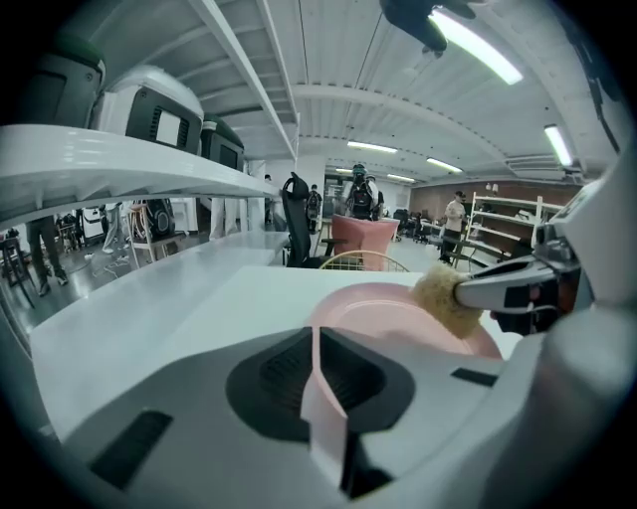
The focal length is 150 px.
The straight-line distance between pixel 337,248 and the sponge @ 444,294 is 1.41 m.
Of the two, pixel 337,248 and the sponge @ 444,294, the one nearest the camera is the sponge @ 444,294.
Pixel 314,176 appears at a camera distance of 4.81 m.
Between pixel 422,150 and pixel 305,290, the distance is 5.05 m.
